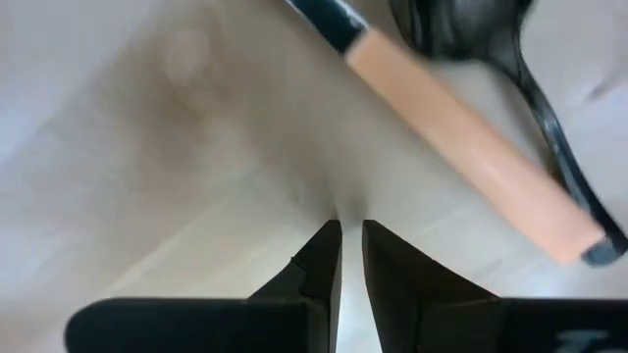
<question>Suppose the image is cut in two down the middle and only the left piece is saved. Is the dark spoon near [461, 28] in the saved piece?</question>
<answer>No</answer>
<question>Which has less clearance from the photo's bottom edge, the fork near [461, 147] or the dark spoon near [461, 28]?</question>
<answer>The fork</answer>
